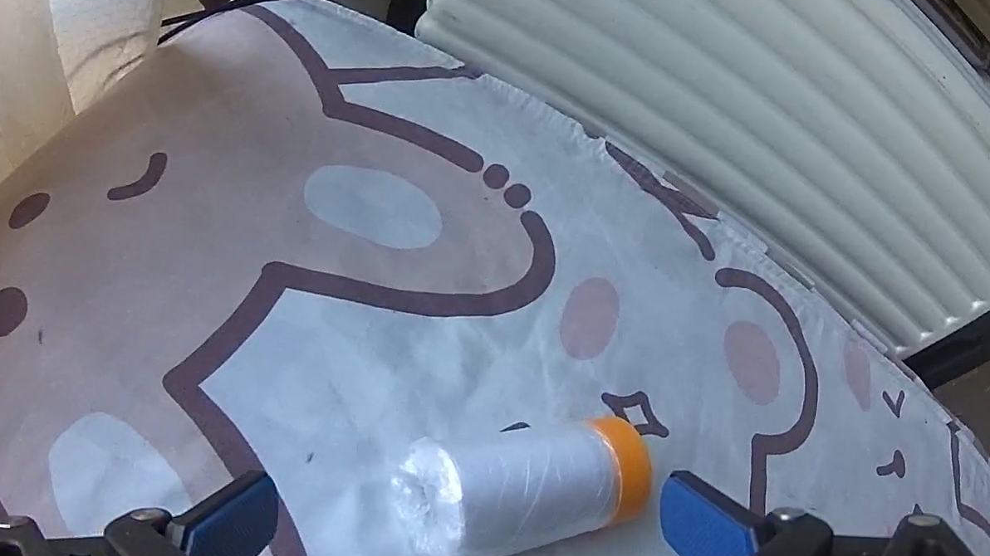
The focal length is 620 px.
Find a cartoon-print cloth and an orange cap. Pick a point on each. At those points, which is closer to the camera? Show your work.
Cartoon-print cloth: at (312, 247), depth ~ 26.1 cm
Orange cap: at (621, 438), depth ~ 22.5 cm
Comparison: 22.5 < 26.1
Closer to the camera: orange cap
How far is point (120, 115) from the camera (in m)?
0.261
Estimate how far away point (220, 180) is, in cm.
26.1
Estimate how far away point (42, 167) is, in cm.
23.8
